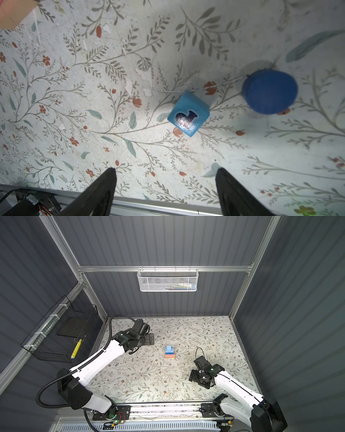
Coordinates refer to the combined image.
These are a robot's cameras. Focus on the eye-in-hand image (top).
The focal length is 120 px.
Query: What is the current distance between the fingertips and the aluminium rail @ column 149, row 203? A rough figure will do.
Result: 0.15 m
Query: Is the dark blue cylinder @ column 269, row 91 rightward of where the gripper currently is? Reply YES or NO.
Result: YES
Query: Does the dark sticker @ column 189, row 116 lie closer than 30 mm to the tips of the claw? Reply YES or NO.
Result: NO
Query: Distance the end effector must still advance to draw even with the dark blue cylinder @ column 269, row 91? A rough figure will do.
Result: 0.02 m
